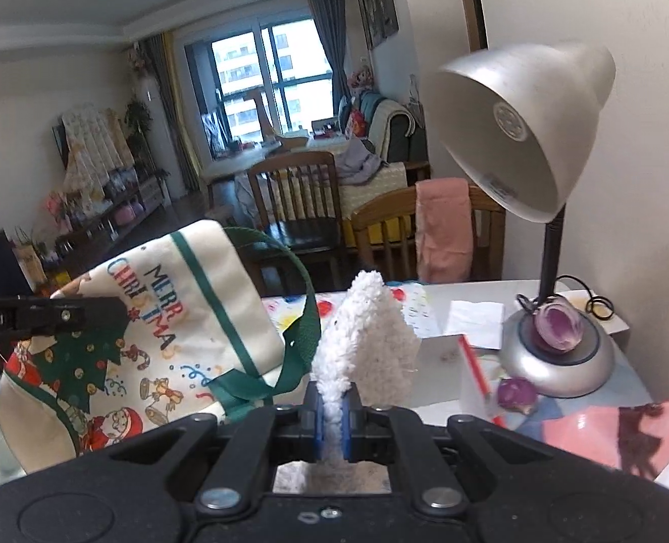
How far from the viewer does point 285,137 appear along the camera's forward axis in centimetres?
432.7

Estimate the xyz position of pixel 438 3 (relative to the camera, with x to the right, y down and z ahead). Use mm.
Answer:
(515, -1361, 1487)

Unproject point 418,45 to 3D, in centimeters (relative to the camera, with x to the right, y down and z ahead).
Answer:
(42.0, -115.1, 162.3)

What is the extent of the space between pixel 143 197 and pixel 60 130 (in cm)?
131.1

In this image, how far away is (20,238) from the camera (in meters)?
2.24

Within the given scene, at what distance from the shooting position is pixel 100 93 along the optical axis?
3316 mm

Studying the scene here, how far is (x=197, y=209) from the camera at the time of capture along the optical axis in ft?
12.80

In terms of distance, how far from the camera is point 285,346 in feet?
0.80

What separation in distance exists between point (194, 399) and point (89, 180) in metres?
3.80

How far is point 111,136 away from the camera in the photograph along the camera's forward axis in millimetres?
3429

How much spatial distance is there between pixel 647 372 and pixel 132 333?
614 millimetres

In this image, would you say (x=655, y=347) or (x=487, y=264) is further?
(x=487, y=264)

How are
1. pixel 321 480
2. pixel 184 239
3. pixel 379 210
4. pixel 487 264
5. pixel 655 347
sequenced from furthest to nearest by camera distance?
1. pixel 487 264
2. pixel 379 210
3. pixel 655 347
4. pixel 184 239
5. pixel 321 480

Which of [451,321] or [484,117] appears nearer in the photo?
[484,117]

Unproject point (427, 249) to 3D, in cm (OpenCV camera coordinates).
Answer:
(26.2, -6.4, 104.0)

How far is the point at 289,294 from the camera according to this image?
201.6 centimetres

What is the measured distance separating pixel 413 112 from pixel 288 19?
3129 millimetres

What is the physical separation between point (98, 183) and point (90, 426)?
389.0 cm

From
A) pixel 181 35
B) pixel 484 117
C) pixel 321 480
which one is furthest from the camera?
pixel 181 35

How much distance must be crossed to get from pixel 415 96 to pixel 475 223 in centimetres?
122.0

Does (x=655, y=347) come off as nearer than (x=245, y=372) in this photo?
No

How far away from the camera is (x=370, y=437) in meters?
0.10

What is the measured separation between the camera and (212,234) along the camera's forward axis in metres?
0.23
